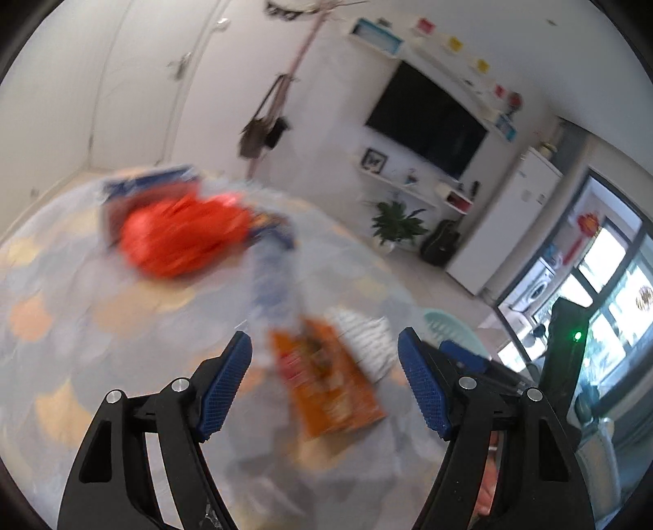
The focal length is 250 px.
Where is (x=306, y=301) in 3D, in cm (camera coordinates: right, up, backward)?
(-2.3, -3.6, -28.3)

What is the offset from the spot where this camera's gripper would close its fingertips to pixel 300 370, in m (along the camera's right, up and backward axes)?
(-0.017, -0.031, -0.025)

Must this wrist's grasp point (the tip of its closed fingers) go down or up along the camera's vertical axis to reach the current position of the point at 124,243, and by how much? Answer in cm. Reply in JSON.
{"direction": "up", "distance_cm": 6.0}

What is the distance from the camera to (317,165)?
1773 millimetres

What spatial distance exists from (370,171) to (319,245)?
1664mm

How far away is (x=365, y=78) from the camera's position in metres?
1.36

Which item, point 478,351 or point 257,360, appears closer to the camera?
point 257,360

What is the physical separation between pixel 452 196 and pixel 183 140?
2.26 metres

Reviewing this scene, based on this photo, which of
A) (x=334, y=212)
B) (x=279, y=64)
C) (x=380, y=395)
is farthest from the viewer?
(x=334, y=212)

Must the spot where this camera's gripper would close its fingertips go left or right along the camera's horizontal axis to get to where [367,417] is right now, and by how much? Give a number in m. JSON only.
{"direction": "right", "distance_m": 0.033}

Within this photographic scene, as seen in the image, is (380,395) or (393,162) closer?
(380,395)

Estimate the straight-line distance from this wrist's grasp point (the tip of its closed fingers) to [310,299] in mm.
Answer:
159

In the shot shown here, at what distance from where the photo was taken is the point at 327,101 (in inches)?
57.23

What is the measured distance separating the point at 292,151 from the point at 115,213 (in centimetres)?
169.1

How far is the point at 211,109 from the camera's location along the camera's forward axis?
1.31 m

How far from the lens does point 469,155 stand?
1.81 metres

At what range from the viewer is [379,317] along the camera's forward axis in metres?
0.32

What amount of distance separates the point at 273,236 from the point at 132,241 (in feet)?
0.50

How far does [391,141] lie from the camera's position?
1720mm

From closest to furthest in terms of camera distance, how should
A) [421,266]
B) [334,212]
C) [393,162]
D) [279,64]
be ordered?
[279,64]
[393,162]
[334,212]
[421,266]

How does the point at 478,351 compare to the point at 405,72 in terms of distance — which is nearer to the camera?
the point at 478,351

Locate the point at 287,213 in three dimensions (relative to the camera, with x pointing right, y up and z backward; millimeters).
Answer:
(-65, 95, -407)

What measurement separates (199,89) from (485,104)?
7.296ft

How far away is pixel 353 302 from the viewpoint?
1.052 ft

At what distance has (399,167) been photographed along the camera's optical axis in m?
1.88

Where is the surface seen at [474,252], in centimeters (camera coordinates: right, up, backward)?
(150.3, 17.6, -224.6)

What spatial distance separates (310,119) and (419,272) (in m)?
1.60
